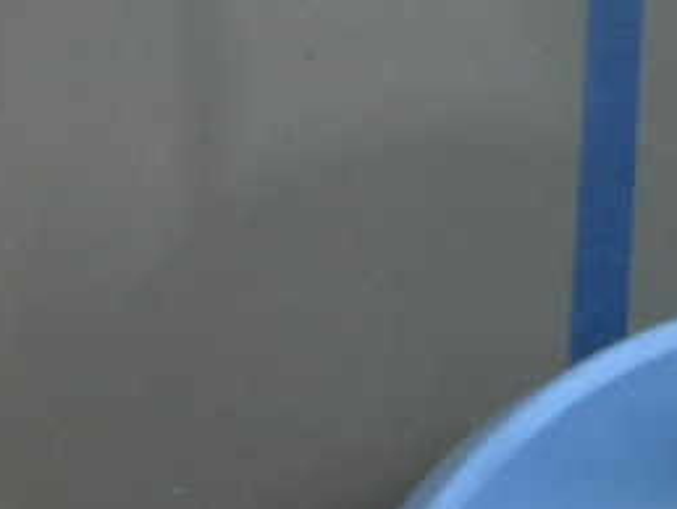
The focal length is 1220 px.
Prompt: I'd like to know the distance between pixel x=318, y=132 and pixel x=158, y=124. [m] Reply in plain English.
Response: Estimated: 0.025m.

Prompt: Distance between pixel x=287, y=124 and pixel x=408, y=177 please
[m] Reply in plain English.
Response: The distance is about 0.021m.

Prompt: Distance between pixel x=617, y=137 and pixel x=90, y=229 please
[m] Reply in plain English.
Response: Best guess: 0.088m.

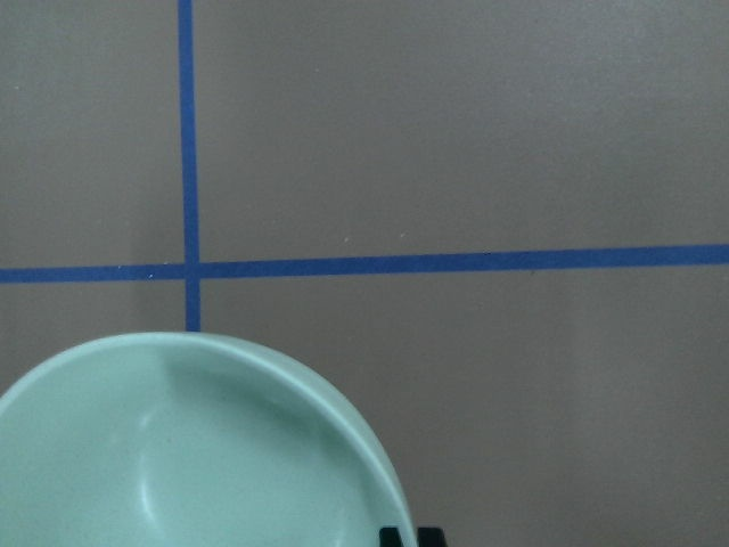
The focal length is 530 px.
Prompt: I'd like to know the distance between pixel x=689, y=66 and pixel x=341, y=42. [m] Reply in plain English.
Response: Estimated: 0.188m.

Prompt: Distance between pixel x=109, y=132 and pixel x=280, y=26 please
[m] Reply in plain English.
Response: The distance is about 0.132m.

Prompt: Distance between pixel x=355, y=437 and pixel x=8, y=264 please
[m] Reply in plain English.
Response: Best guess: 0.311m.

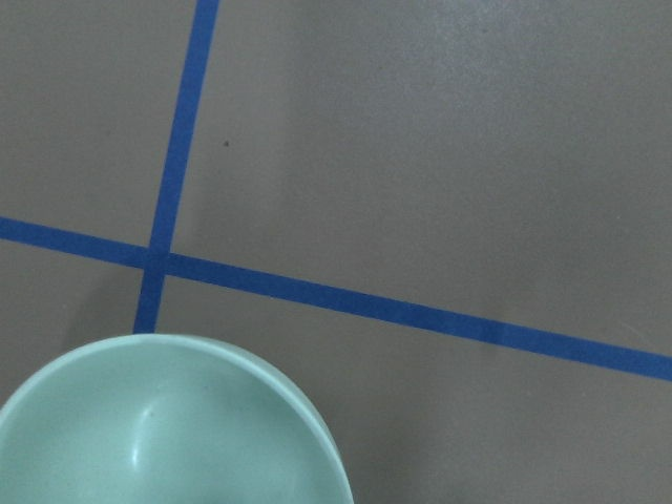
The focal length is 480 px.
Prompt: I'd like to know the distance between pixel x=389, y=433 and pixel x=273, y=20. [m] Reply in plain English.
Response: Estimated: 0.187m.

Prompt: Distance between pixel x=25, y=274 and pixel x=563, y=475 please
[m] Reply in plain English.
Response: The distance is about 0.255m.

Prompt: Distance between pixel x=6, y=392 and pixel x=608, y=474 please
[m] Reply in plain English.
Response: Best guess: 0.273m.

